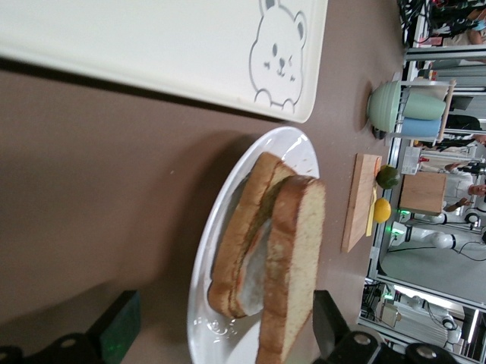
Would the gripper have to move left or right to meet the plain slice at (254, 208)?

right

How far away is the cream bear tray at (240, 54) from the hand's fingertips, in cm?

17.0 centimeters

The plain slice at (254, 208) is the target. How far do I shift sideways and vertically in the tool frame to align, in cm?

right by 1.6 centimeters; up by 4.1 centimeters

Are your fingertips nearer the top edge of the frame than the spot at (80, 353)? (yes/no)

yes

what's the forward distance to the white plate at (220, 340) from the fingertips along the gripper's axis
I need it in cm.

6.5 centimeters

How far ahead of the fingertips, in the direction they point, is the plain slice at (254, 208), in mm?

52 millimeters

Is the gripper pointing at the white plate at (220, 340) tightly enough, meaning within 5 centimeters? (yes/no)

no

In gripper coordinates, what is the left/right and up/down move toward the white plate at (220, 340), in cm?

left by 1.0 centimeters; down by 6.9 centimeters

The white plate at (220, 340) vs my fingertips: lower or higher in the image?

lower

